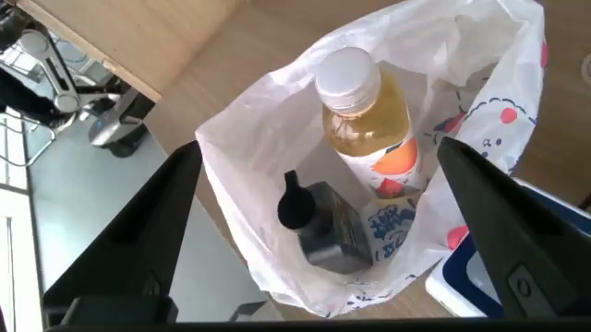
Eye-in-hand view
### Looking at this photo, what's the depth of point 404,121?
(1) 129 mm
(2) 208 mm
2

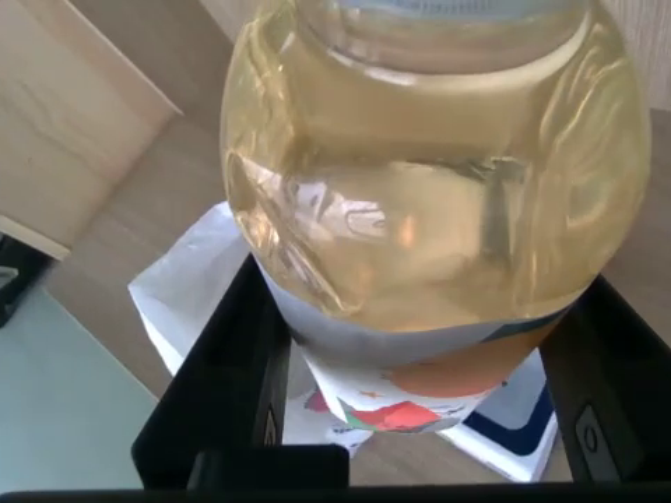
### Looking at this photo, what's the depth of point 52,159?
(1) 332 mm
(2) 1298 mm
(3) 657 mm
3

